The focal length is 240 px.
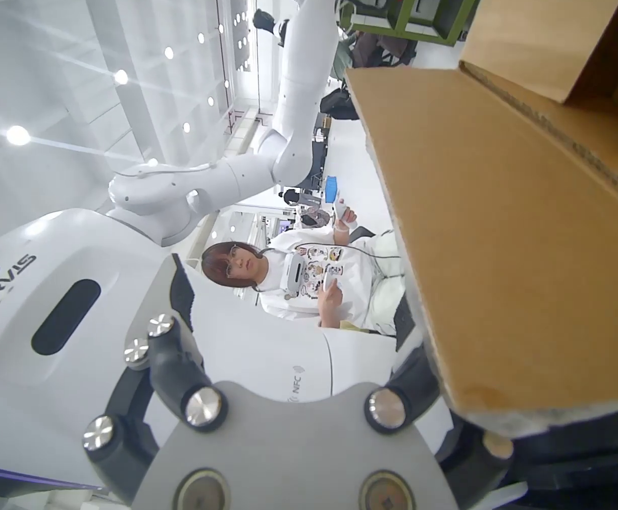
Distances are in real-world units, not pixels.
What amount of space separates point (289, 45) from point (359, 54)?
2.037 meters

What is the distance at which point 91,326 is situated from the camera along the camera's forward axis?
0.202 metres

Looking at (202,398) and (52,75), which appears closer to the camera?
(202,398)

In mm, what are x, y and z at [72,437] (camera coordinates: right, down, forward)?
(-185, 143, 170)

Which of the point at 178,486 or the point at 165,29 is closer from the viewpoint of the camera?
the point at 178,486

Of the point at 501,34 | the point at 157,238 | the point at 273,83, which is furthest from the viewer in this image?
the point at 273,83

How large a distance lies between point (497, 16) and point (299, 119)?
31.2cm

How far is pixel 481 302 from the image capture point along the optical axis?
7.6cm

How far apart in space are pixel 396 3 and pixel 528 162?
65.52 inches

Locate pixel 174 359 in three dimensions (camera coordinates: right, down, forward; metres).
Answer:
(-0.037, 0.029, 0.066)

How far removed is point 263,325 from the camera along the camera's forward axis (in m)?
0.308

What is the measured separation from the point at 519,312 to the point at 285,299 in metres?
1.012

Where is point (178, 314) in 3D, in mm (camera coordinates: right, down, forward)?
(-47, 21, 86)

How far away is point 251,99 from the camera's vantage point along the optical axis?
6126mm

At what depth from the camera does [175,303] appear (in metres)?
0.091

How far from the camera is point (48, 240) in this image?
0.706ft

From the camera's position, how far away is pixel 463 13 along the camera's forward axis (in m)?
1.048

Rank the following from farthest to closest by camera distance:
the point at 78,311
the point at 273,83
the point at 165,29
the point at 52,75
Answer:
1. the point at 273,83
2. the point at 165,29
3. the point at 52,75
4. the point at 78,311

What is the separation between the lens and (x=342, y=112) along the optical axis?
2310 mm

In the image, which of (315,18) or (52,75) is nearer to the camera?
(315,18)

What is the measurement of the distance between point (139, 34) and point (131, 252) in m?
5.537

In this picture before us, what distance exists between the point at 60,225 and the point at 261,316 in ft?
0.803

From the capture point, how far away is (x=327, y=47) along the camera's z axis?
335 millimetres
